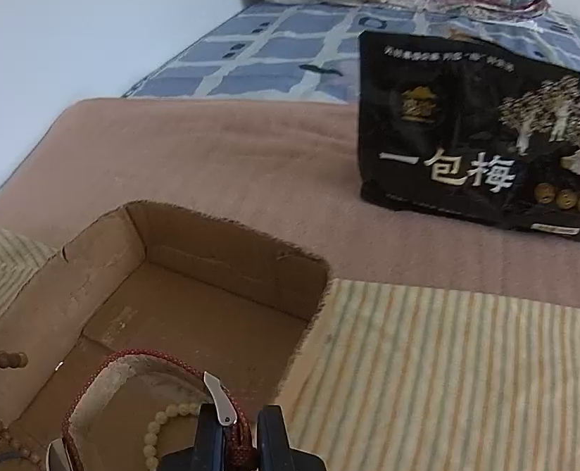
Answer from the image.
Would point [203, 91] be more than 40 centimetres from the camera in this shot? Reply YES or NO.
YES

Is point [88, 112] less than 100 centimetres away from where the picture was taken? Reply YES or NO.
YES

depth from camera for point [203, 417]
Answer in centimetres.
10.5 centimetres from the camera.

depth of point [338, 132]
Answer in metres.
It's 0.461 metres away.

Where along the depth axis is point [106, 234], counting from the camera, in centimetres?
Depth: 28.8 centimetres.

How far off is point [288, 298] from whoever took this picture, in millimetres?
I'd estimate 272 millimetres.

